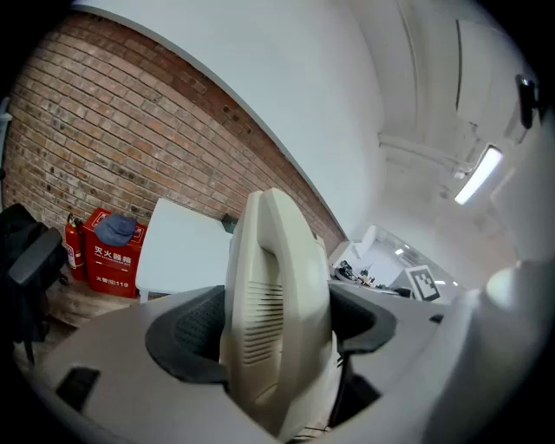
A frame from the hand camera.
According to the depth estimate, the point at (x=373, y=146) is 1.5 m from the camera.
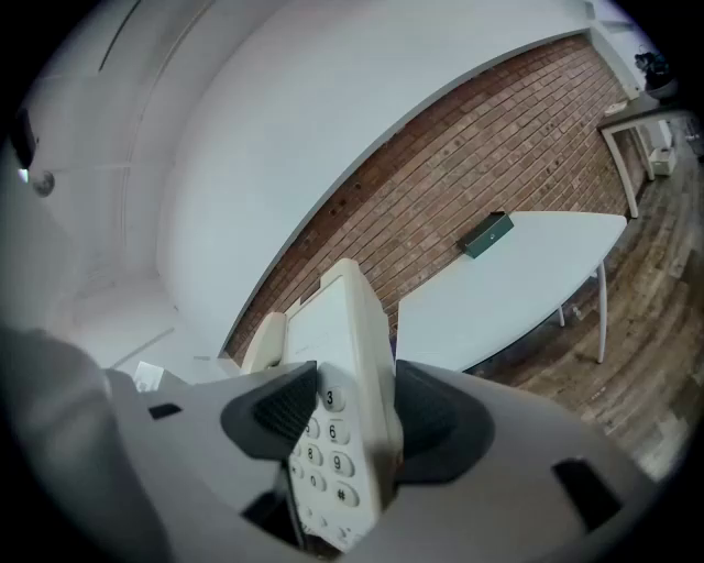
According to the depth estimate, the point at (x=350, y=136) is 0.6 m from the camera.
